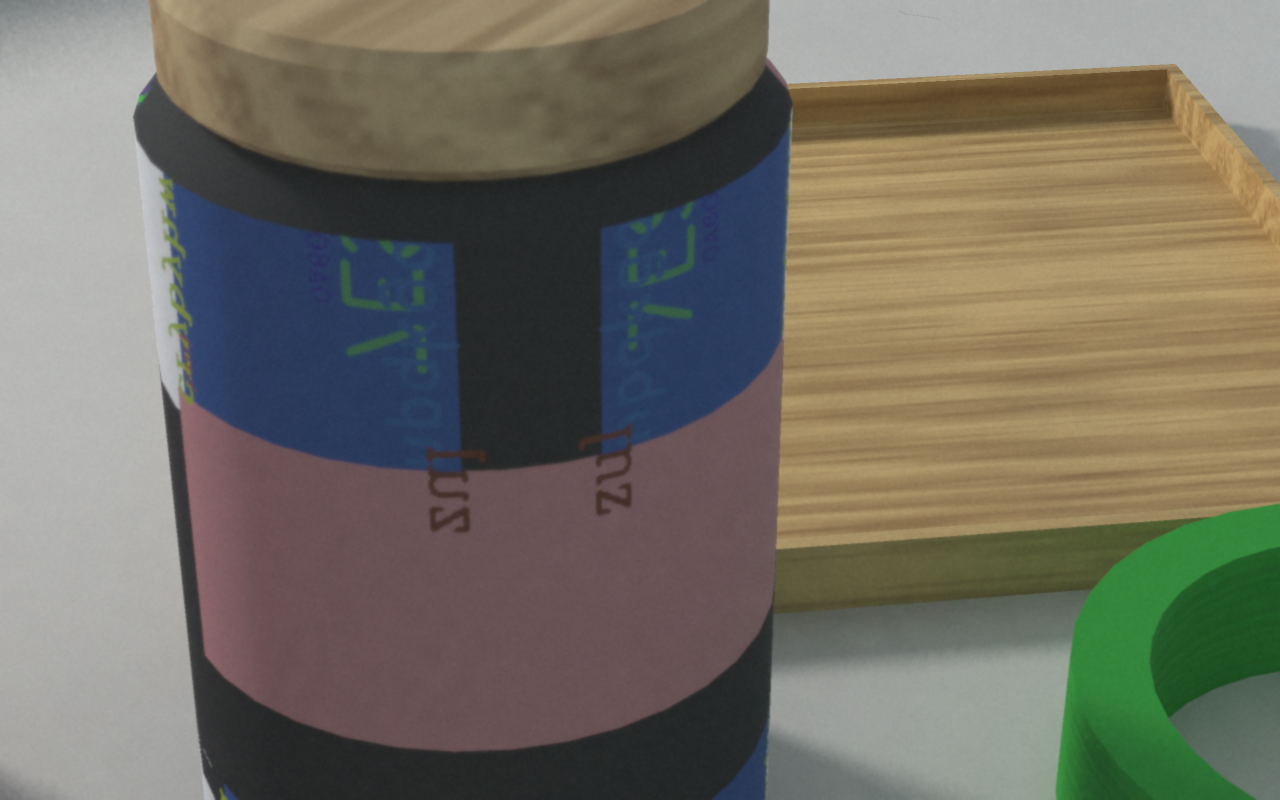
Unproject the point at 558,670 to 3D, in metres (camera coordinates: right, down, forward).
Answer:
(-0.010, 0.033, 0.299)

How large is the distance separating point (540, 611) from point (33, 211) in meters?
0.275

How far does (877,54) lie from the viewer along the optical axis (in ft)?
2.011

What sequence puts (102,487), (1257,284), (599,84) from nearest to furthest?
(599,84)
(102,487)
(1257,284)

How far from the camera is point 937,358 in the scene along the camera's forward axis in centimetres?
47.2

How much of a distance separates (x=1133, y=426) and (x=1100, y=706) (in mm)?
117

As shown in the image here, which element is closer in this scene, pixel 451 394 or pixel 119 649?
pixel 451 394

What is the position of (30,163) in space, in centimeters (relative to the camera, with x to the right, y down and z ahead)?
(-13.6, -5.3, 55.5)

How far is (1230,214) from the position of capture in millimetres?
527

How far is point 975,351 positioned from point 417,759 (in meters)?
0.200

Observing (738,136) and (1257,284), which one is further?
(1257,284)

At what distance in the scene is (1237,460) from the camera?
0.440 meters

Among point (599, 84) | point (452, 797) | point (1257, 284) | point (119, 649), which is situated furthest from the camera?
point (1257, 284)

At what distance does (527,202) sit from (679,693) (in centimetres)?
7.3

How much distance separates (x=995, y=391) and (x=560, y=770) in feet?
0.585

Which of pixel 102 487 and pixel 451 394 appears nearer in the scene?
pixel 451 394

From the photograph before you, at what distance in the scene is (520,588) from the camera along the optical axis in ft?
0.958

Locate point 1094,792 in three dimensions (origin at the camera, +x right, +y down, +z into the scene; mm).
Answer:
(62, 54, 340)

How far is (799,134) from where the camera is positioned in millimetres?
563

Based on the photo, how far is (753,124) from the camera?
290mm

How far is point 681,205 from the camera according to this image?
277 mm

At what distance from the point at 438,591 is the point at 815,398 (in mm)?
178

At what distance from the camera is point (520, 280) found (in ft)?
0.892
